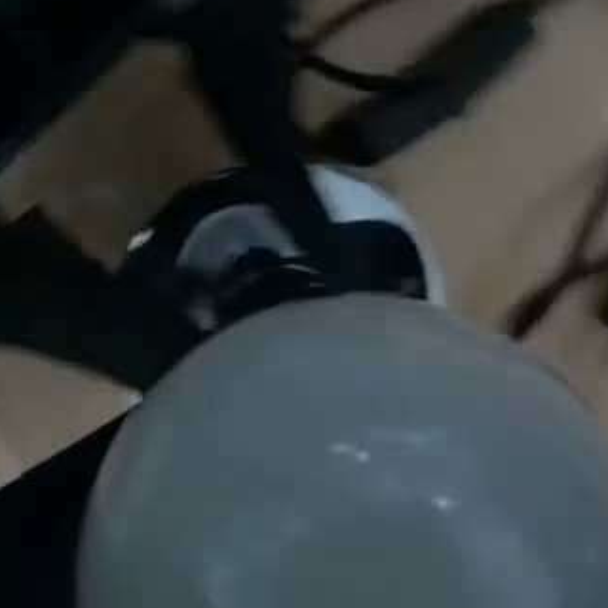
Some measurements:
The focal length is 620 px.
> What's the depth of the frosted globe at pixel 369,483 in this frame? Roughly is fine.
59 mm
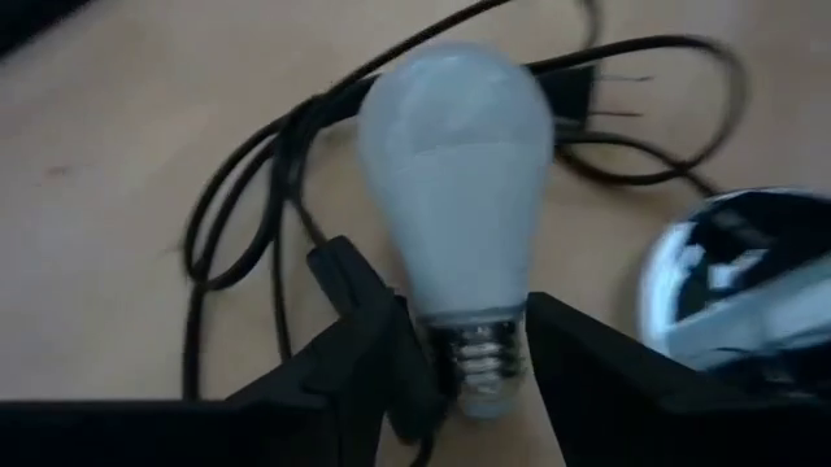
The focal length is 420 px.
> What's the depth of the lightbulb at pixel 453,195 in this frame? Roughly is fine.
115 mm
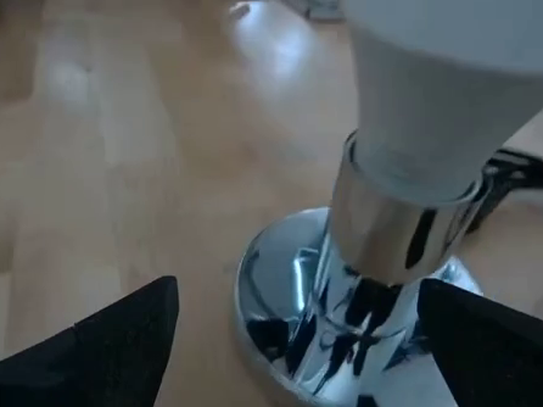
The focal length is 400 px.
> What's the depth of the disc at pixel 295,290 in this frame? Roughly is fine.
149 mm
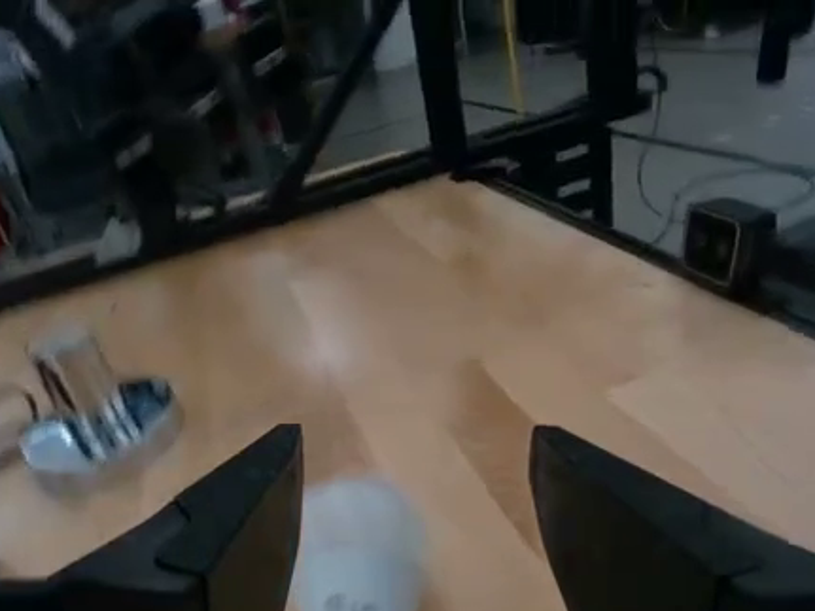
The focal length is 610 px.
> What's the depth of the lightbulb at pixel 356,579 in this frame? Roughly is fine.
215 mm
